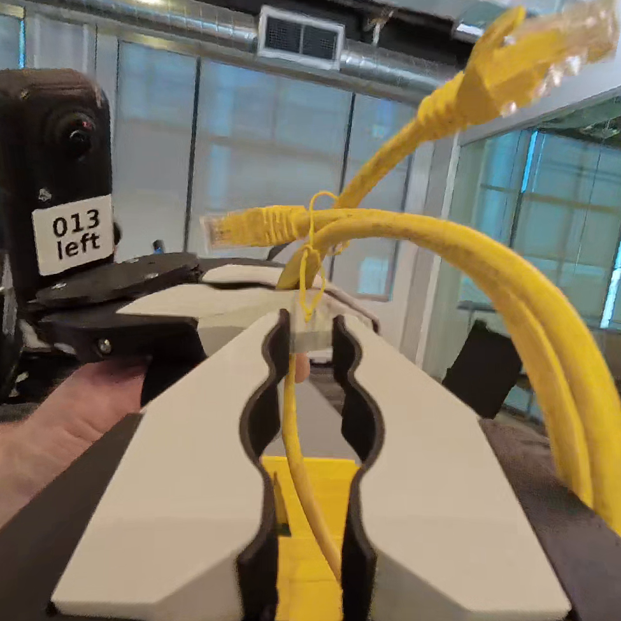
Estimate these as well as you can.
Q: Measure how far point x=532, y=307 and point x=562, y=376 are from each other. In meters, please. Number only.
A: 0.014
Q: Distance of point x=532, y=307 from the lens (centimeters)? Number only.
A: 9.6
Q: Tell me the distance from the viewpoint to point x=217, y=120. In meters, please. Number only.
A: 5.198
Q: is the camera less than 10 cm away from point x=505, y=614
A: yes
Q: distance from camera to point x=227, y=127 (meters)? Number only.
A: 5.228
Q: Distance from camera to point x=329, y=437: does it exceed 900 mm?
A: yes
